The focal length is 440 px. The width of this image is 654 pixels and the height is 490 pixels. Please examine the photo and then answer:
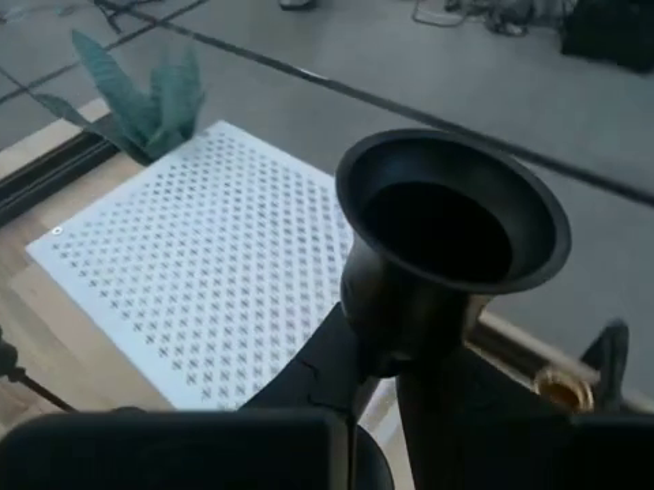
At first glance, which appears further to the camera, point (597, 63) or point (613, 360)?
point (597, 63)

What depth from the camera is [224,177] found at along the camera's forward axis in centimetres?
42.6

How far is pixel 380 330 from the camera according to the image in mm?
77

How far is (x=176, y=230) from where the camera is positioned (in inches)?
15.24

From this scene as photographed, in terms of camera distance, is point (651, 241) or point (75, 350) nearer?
point (75, 350)

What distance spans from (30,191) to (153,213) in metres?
0.377

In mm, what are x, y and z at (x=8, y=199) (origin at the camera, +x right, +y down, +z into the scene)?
(-466, -67, 650)

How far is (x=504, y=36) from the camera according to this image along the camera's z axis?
2.572 metres

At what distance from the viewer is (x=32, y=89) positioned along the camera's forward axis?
8.525ft

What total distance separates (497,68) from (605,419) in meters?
2.668

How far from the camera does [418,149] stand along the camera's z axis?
86mm

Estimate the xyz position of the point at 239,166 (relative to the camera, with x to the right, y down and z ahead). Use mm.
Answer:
(-86, -77, 434)

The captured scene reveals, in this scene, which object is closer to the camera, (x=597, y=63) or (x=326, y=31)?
(x=597, y=63)

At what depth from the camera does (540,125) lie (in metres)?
2.025

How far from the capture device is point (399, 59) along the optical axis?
2495 mm

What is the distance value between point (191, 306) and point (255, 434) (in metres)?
0.316

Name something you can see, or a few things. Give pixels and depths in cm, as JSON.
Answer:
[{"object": "slim black candle holder", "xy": [444, 252], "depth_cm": 9.2}]

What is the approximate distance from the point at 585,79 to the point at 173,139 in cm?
242.5
